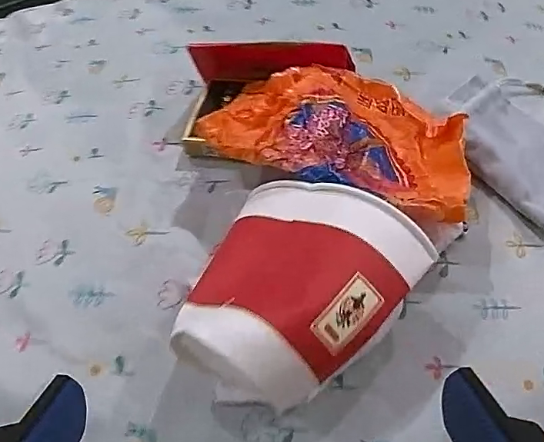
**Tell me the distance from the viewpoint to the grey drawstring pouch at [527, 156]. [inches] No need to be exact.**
About 10 inches from the camera.

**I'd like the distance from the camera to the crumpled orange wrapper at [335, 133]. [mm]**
Approximately 215 millimetres.

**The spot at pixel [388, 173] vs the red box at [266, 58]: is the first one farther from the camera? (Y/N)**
N

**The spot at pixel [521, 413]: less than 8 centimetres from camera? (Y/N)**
N

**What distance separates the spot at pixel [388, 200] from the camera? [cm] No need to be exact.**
It's about 20 centimetres away.

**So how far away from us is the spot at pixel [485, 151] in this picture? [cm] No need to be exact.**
24 centimetres from the camera.

